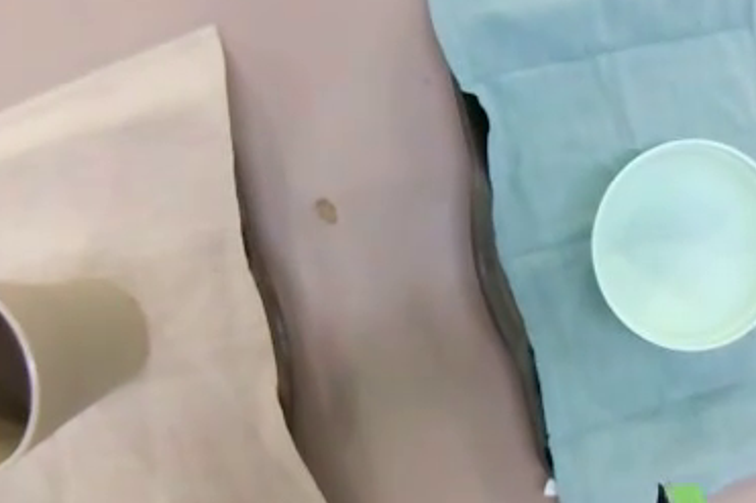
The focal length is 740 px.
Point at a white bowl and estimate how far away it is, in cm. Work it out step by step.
Position in the image: (693, 225)
Endpoints: (691, 141), (691, 351)
Apparent size = 351 - 141 = 210 px
Physical size ~ 11.5 cm
Depth = focal length * physical size / apparent size = 740 * 11.5 / 210 = 40.5 cm
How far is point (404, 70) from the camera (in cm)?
42.8
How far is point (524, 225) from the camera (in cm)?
40.8
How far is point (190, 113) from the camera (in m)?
0.41
